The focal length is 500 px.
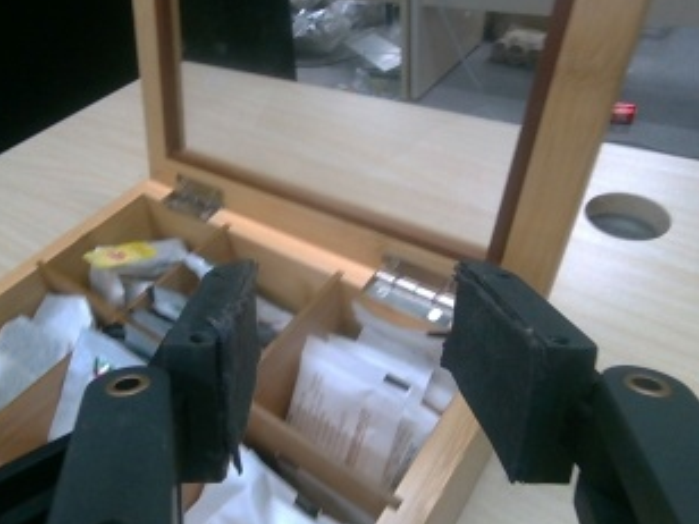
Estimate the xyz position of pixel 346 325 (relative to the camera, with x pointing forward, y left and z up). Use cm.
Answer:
(22.8, 0.2, -2.9)

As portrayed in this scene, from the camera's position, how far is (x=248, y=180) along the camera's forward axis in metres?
0.25

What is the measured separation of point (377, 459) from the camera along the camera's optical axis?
192 millimetres

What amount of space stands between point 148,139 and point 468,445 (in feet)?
0.77

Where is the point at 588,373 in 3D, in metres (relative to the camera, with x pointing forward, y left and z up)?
(0.072, -0.034, -0.016)

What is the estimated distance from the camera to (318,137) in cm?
22.8

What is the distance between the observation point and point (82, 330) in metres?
0.20

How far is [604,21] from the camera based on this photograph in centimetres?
14.4

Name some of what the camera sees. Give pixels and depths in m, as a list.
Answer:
- yellow-labelled packet [128, 257]: 0.246 m

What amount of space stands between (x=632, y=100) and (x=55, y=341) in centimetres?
188.1

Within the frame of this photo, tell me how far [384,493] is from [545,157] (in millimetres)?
117

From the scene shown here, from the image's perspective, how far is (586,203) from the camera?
35.2cm

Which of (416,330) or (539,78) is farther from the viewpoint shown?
(416,330)

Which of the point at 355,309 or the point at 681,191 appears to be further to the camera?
the point at 681,191

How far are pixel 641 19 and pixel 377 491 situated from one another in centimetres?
15.4

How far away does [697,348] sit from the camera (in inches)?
10.43

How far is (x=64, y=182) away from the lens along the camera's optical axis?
43.2 centimetres

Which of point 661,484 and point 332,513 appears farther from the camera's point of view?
point 332,513
